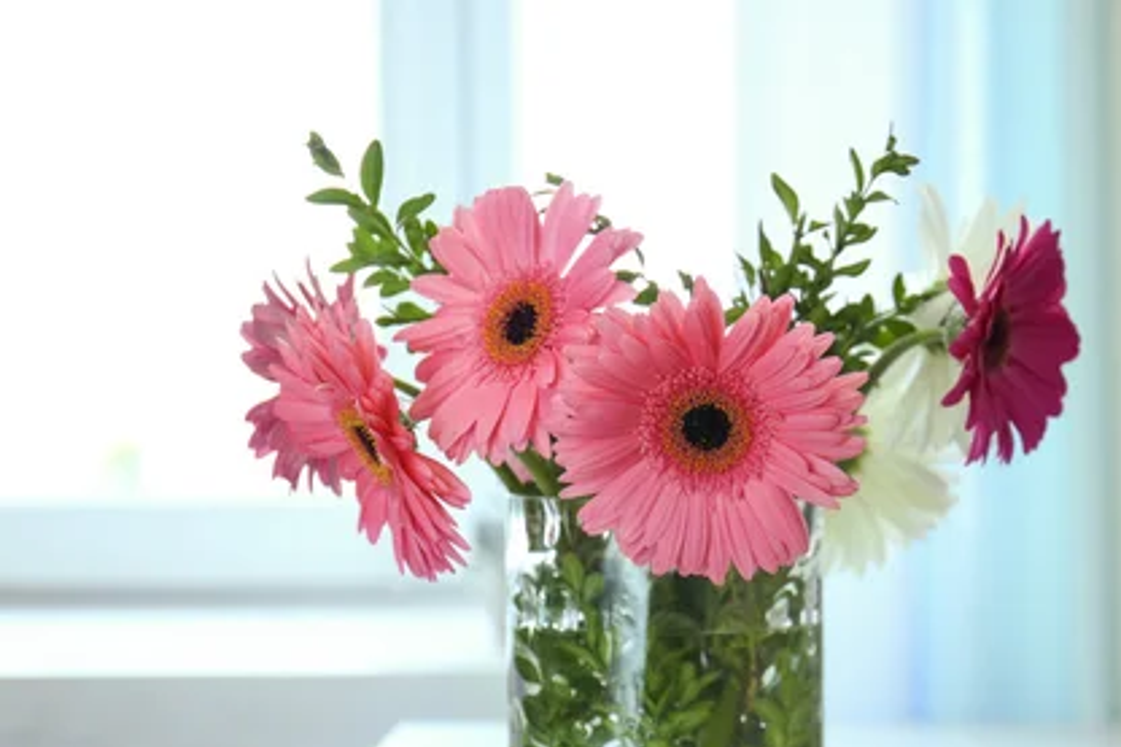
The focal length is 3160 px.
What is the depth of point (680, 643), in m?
1.103
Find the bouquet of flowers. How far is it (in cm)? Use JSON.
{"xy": [664, 484], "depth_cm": 103.4}
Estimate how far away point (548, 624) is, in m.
1.118
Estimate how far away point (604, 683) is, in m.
1.106
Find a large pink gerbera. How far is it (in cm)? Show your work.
Position in the image: (707, 435)
Endpoints: (556, 443), (860, 422)
Apparent span = sqrt((860 - 556)^2 + (443 - 422)^2) = 305 px
Actual span: about 10.0 cm
Depth = focal length * actual span / apparent span = 3160 * 10.0 / 305 = 103.6 cm
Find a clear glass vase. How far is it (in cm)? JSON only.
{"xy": [658, 729], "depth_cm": 109.8}
